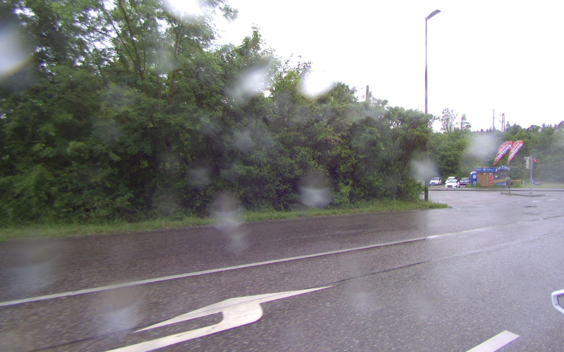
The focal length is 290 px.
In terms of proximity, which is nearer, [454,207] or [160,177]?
[160,177]

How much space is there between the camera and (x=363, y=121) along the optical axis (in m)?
14.3

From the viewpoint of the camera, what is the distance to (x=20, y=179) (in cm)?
746

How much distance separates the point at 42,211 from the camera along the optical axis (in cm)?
823

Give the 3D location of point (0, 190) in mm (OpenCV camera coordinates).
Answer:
(-9406, 448, 9784)

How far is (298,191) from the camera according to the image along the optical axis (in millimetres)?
12129

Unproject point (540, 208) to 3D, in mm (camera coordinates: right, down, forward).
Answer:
(10969, 1339, 12221)

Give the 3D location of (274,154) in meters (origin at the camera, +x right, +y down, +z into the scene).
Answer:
(-0.38, -1.00, 14.20)

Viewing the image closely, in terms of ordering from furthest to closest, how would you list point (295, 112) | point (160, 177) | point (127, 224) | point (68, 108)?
1. point (295, 112)
2. point (160, 177)
3. point (68, 108)
4. point (127, 224)

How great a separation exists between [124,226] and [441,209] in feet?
38.8

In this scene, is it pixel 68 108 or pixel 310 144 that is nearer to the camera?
pixel 68 108

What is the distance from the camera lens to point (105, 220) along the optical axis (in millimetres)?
8687

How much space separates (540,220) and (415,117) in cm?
749

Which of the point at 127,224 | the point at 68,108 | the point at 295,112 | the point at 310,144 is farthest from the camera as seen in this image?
the point at 310,144

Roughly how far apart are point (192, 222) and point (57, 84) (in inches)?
203

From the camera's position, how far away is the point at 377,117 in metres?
13.5

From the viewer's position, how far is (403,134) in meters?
14.8

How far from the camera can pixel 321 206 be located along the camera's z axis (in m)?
12.4

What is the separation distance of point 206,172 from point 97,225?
4.46 meters

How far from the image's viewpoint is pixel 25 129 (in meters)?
8.74

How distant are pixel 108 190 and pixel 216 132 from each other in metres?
4.10

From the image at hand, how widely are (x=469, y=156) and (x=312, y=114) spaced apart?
62.5m

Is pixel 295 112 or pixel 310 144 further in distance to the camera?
pixel 310 144
